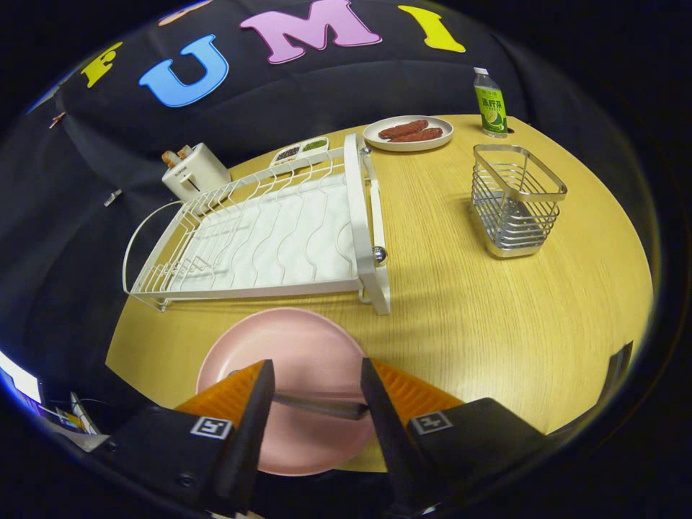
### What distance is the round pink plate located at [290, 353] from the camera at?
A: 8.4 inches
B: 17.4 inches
A

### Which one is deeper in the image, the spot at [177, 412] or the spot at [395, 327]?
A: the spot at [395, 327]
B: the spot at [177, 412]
A

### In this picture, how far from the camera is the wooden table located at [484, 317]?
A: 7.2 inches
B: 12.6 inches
A

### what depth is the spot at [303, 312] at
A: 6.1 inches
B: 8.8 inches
B

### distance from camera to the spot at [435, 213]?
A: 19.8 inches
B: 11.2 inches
B

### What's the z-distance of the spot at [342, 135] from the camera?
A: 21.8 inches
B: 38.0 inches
A

